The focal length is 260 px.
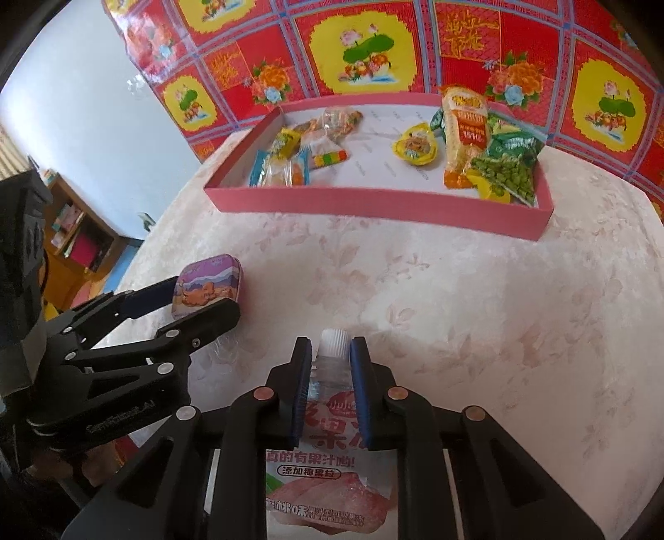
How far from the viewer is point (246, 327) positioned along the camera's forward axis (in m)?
0.16

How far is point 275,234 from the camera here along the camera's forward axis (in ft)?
0.64

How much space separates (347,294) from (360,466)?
0.321ft

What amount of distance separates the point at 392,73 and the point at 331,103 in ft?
0.28

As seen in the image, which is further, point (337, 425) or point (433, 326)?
point (433, 326)

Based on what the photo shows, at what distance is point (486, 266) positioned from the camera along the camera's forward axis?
0.14 meters

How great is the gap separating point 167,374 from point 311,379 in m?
0.06

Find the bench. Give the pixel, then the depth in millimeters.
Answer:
(477, 324), 125 millimeters

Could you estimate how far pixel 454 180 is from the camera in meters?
0.17

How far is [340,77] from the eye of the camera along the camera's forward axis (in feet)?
0.75

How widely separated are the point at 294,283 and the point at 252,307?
3.3cm

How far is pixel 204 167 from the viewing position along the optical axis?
11.61 inches

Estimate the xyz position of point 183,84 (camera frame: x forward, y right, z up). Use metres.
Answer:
(0.259, -0.232, 0.303)

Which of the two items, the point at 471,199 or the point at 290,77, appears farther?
the point at 290,77

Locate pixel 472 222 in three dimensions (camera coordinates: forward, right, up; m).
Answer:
(0.148, 0.092, 0.037)

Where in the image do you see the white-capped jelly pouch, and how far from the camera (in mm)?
[332,478], 76 mm

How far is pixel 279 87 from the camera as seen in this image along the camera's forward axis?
10.11 inches

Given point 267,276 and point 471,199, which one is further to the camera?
point 267,276

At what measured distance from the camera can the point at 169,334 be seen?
9.8 centimetres
